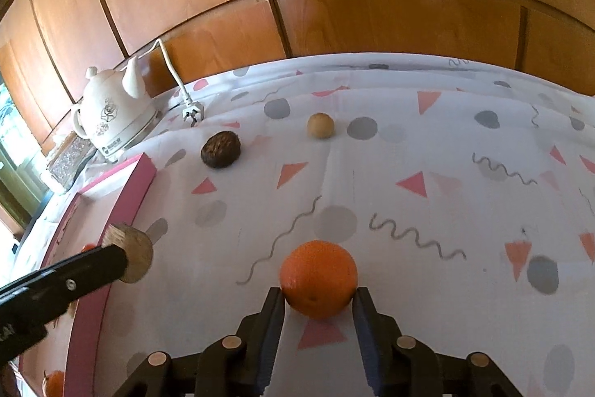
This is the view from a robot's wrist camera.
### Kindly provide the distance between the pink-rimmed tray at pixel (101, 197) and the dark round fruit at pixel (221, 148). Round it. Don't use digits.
twenty-four centimetres

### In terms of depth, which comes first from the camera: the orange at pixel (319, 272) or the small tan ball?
the orange

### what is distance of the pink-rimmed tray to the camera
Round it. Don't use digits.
twenty-seven centimetres

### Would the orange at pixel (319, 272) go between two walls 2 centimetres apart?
no

